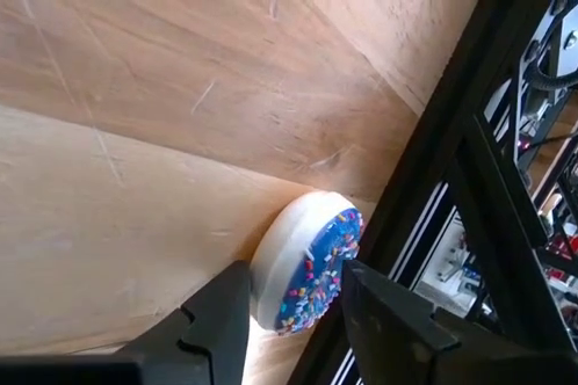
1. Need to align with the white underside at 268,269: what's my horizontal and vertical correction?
Left by 9 millimetres and up by 2 millimetres.
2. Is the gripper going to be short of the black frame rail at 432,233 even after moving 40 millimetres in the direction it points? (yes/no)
Yes.
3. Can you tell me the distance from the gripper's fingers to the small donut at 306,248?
8 millimetres.
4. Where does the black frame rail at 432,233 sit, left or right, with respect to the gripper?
Right.
